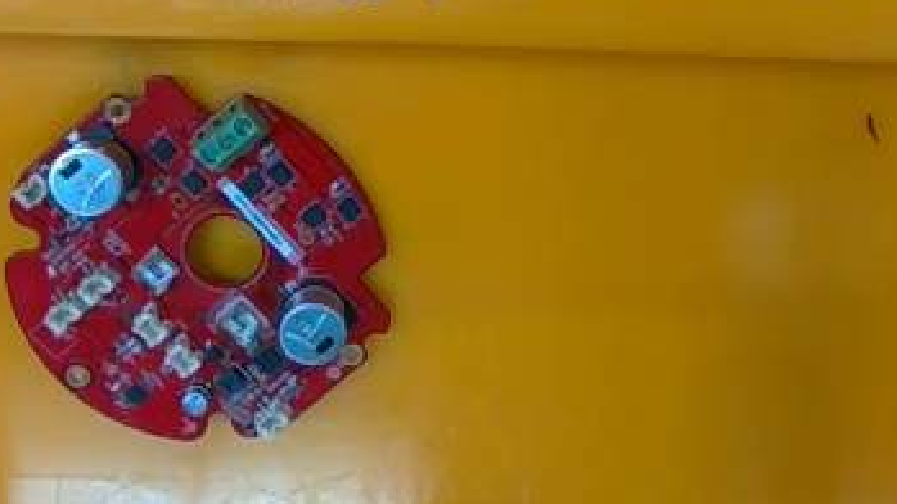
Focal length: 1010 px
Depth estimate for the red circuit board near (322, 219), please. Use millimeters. about 258 millimeters
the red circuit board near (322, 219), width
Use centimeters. about 9.1 centimeters
